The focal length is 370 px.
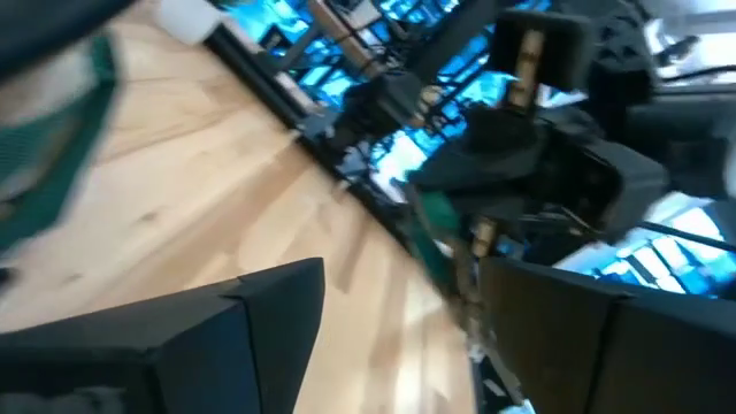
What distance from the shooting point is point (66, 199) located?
0.129 meters

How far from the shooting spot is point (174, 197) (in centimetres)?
32.0

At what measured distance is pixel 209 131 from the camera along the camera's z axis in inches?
16.52

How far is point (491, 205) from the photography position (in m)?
0.245

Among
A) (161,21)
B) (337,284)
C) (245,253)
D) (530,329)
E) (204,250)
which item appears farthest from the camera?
(161,21)

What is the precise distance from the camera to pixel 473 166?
226mm

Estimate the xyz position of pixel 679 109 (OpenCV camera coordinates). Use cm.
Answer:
(20.4, -6.6, 24.3)

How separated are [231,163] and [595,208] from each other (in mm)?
348

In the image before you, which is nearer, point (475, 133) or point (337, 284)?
point (475, 133)

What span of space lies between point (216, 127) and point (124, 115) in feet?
0.359

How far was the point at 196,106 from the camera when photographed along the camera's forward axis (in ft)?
1.407

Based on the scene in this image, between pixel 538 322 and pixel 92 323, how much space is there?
79 mm

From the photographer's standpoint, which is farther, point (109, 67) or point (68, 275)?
point (68, 275)

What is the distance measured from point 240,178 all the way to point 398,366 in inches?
10.62

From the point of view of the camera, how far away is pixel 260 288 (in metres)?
0.069

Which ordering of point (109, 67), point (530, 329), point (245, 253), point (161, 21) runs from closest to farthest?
1. point (530, 329)
2. point (109, 67)
3. point (245, 253)
4. point (161, 21)

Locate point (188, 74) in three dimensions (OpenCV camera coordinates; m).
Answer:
(-0.226, -0.169, 0.459)

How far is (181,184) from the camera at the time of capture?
335 mm

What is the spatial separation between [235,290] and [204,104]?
1.441 feet

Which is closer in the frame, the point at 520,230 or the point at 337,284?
the point at 520,230

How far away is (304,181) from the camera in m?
0.513

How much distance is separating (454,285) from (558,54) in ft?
0.473

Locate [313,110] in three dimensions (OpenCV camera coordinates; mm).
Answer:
(-103, -179, 670)
